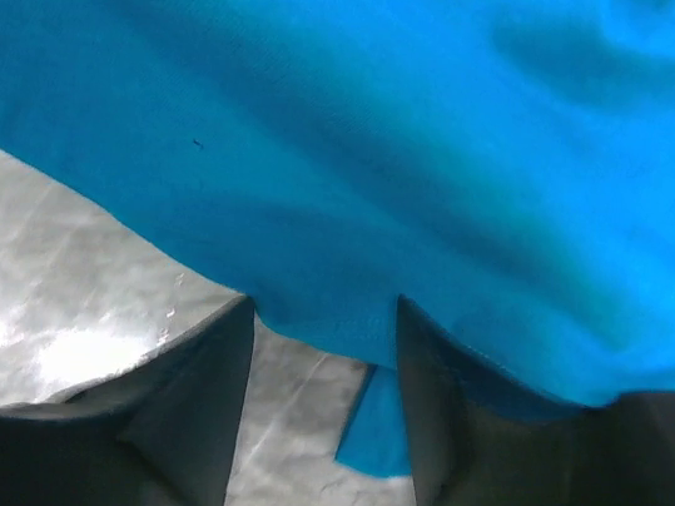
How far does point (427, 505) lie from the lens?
9.2 cm

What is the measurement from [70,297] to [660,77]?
217mm

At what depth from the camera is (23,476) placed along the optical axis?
0.048 meters

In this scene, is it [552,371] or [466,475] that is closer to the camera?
[466,475]

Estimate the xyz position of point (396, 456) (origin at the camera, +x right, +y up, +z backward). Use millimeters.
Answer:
(22, -77, -186)

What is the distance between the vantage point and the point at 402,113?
5.71 inches

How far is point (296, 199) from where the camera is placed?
16.0cm

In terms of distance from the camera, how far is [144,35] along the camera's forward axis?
0.484 feet

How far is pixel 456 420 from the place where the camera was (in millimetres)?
68

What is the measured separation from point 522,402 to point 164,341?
0.459 feet

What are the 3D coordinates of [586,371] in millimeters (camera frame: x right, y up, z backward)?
(86, -41, -169)

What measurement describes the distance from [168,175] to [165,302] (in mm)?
48

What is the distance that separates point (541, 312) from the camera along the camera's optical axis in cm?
16.3

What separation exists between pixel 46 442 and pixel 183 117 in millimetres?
127

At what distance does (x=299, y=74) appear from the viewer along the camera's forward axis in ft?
0.467

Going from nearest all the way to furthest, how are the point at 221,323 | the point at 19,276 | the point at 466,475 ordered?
1. the point at 466,475
2. the point at 221,323
3. the point at 19,276

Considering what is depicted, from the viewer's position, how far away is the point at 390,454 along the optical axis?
18.6 cm

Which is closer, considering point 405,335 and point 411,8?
point 405,335

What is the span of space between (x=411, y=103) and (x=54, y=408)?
0.387ft

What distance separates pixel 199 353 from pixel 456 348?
5.3 centimetres

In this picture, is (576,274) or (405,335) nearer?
(405,335)

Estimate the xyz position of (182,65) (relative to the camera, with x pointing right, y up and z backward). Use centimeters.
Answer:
(-4.7, 5.7, -14.9)

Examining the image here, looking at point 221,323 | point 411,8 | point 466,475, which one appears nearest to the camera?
point 466,475
